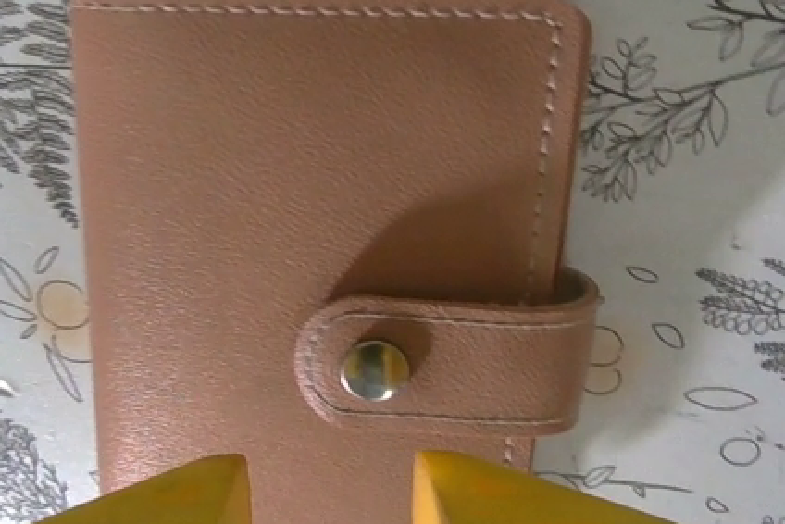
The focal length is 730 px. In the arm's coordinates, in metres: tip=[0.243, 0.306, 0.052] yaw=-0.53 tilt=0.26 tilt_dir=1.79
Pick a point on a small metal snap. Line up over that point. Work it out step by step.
Small metal snap: at (374, 373)
Where the gripper would land: (349, 428)
Offset right in the picture ≈ 0.003 m
Offset up in the picture ≈ 0.010 m
Picture right, in the arm's axes = (cos(yaw), sin(yaw)) = (cos(-0.53), sin(-0.53)) = (0.863, -0.506)
Picture up, in the arm's axes = (-sin(yaw), cos(yaw)) = (0.506, 0.863)
Move = offset right · picture right + offset up · picture up = 0.003 · (0.863, -0.506) + 0.010 · (0.506, 0.863) = (0.008, 0.007) m
New position = tip + move = (0.243, 0.306) + (0.008, 0.007) = (0.251, 0.313) m
Distance to move = √(0.008² + 0.007²) = 0.011 m
Already lined up (within 0.02 m)? 0.011 < 0.02, so yes
